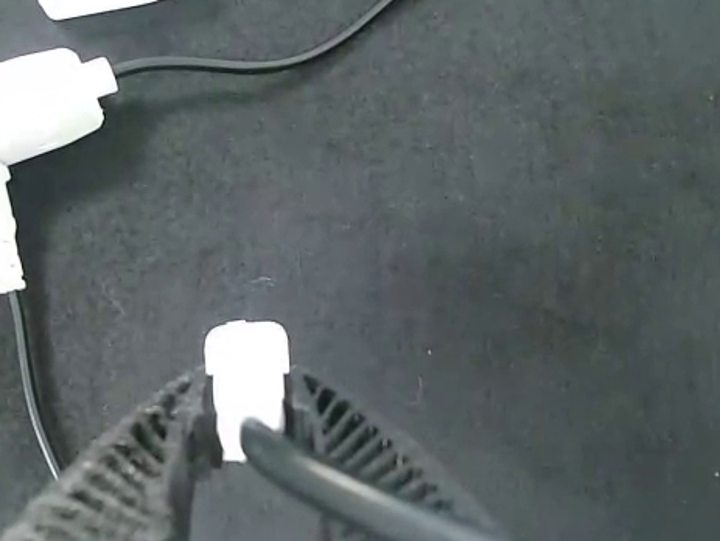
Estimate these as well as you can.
3D distance between the surface at (373,233) and the white plug near (248,356) - 0.106 m
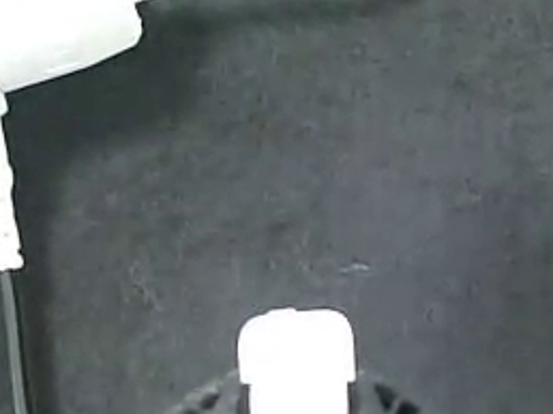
3D distance between the surface at (311,76) and the small white plug near (292,372) - 0.108 m
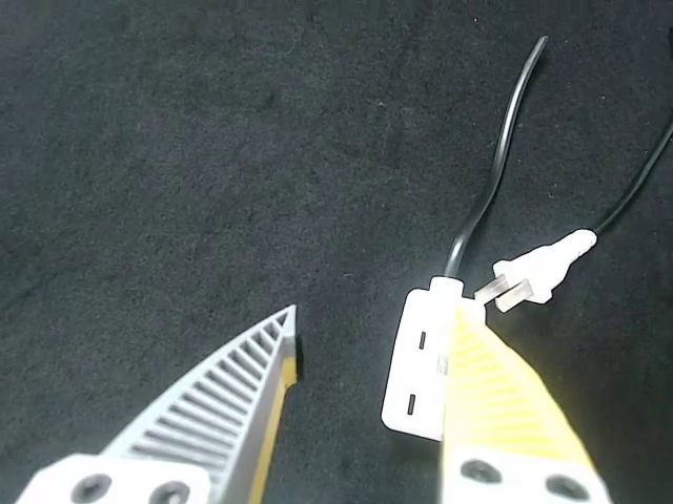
3D distance between the loose white two-prong plug near (536,271) and the surface at (497,273) - 0.014 m
